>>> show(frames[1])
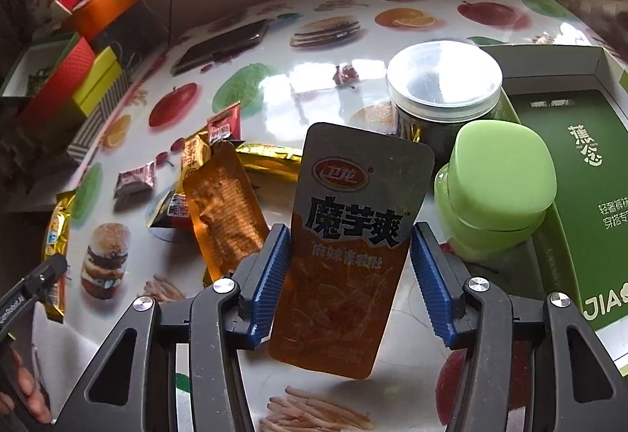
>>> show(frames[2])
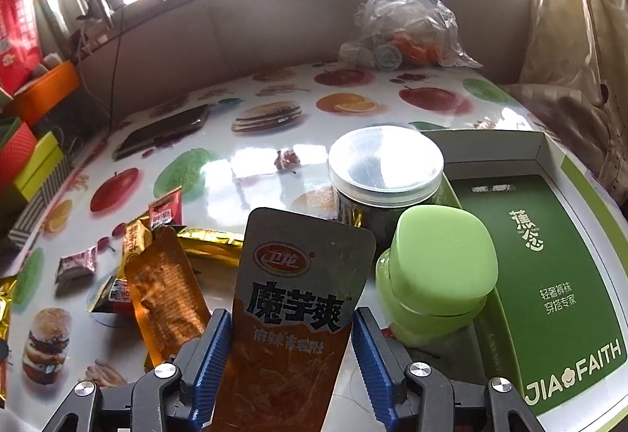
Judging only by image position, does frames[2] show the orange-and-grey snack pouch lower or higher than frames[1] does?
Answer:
Lower
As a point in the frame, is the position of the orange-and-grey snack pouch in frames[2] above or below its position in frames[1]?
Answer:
Below
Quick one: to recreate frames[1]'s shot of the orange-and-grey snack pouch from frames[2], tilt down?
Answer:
Yes
